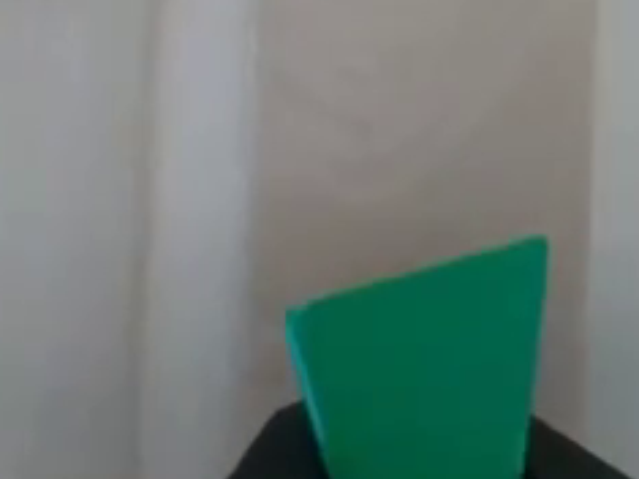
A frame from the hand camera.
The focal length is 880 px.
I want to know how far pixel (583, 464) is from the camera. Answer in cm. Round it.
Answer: Close to 8 centimeters.
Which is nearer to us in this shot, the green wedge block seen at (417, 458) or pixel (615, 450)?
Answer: Going with the green wedge block seen at (417, 458).
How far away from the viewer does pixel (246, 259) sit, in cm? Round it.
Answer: Its depth is about 12 centimeters.
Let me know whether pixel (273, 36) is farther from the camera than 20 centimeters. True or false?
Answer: false
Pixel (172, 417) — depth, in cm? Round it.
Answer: It's about 12 centimeters away.
